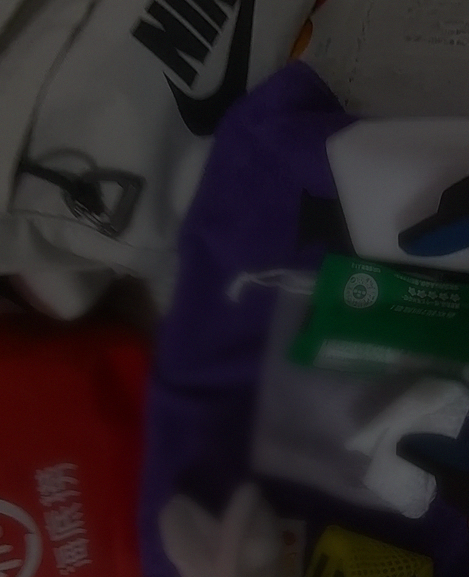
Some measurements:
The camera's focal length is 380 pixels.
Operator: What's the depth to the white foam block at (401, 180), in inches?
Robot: Approx. 4.3 in.
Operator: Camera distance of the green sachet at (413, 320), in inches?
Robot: Approx. 5.2 in.
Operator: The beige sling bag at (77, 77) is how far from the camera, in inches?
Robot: Approx. 5.7 in.
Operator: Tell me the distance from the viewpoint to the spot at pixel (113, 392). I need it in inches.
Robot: Approx. 8.8 in.
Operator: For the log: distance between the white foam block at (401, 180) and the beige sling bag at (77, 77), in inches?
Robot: Approx. 5.8 in.
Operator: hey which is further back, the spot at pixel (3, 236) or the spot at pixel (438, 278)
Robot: The spot at pixel (3, 236).
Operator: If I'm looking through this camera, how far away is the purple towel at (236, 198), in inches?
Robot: Approx. 7.4 in.
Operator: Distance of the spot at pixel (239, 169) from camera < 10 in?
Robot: Yep.
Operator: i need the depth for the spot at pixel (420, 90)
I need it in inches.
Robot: Approx. 6.1 in.
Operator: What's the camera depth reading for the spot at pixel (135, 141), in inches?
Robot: Approx. 6.6 in.
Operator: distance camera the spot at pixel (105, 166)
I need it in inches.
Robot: Approx. 6.6 in.
